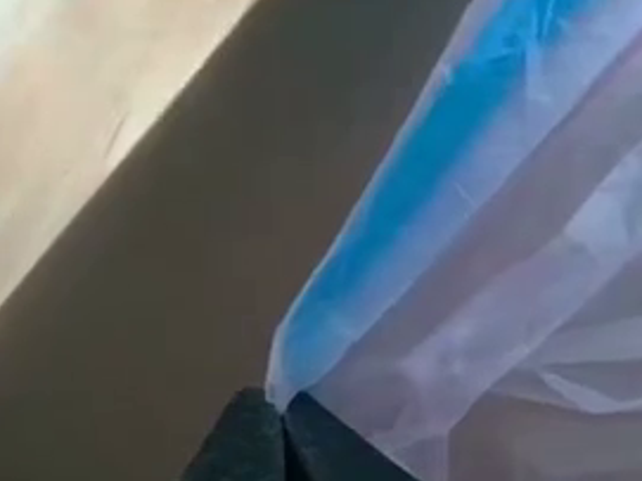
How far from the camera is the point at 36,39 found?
0.328m

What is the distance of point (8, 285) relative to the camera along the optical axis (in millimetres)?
265

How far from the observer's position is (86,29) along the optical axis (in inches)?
14.05

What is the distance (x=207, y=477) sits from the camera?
74 mm

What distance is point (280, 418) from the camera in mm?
93

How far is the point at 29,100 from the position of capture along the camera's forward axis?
0.311 meters

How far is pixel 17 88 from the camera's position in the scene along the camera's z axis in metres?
0.309

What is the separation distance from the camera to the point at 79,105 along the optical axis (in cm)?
33.2

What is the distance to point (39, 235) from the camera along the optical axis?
0.285 meters
